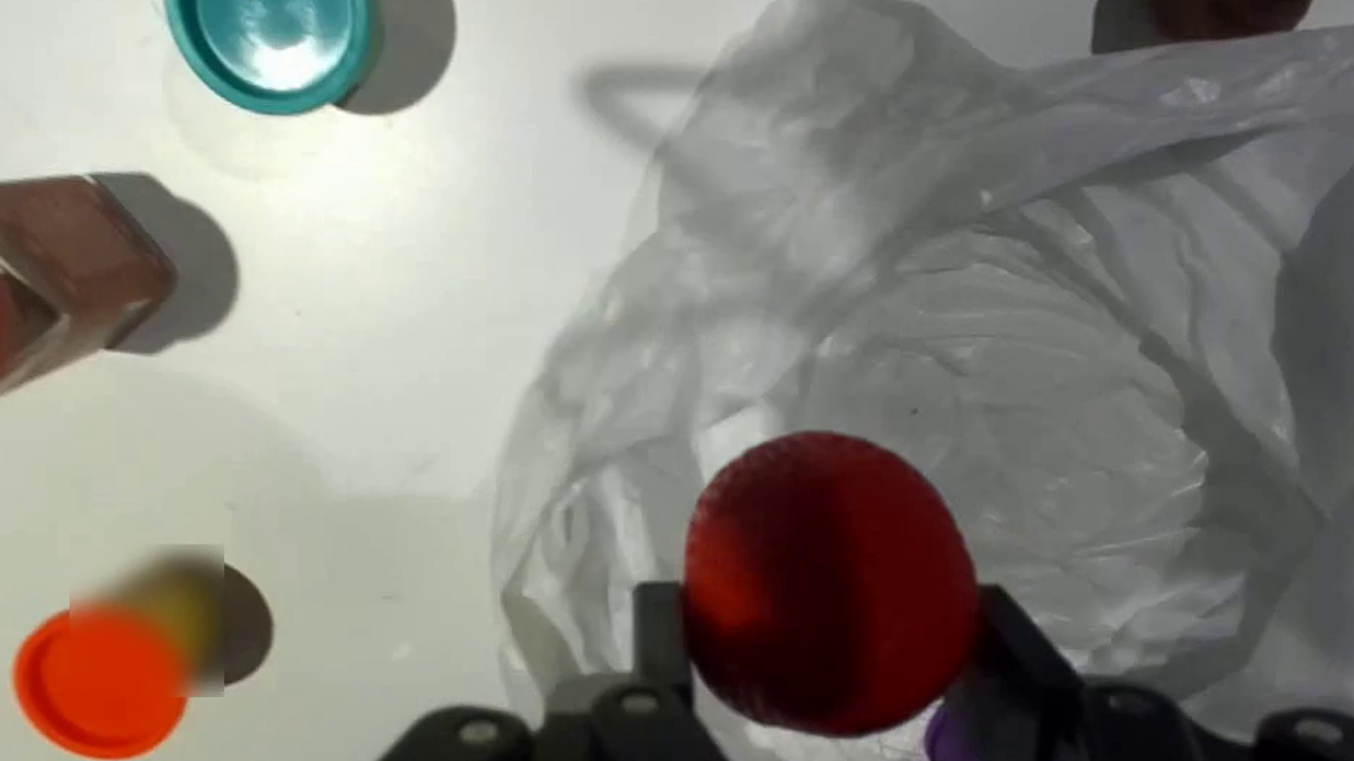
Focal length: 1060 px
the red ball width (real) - 4 cm
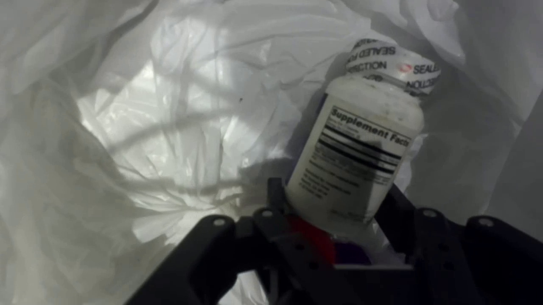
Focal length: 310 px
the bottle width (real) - 4 cm
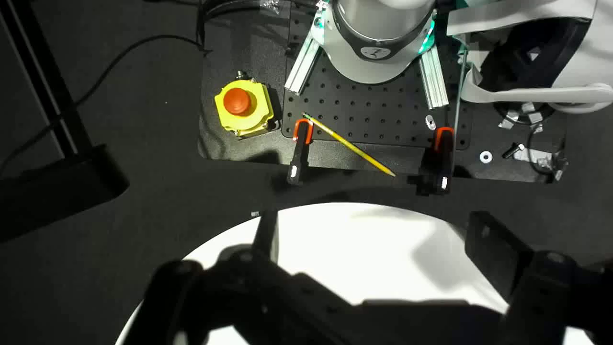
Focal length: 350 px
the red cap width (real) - 4 cm
